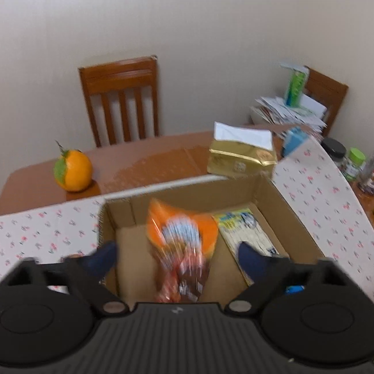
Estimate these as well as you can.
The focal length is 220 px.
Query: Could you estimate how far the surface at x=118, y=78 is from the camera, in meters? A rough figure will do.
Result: 0.89m
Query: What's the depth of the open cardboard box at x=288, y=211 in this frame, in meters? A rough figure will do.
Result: 0.27m
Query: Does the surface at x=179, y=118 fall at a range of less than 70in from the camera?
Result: yes
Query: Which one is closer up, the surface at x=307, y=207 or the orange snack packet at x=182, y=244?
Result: the orange snack packet at x=182, y=244
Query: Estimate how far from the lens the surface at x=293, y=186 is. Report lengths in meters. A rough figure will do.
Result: 0.41m
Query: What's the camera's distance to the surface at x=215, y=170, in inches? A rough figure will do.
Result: 17in
